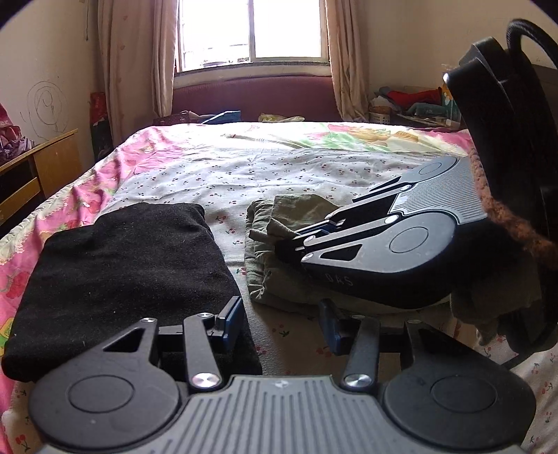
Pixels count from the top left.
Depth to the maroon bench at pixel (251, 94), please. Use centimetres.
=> 189.8 centimetres
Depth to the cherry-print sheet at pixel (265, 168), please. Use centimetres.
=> 53.8 centimetres
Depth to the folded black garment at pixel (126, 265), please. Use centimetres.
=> 19.9 centimetres
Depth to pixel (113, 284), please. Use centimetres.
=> 17.8 centimetres
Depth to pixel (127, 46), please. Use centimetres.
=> 143.7 centimetres
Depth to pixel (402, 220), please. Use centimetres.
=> 10.9 centimetres
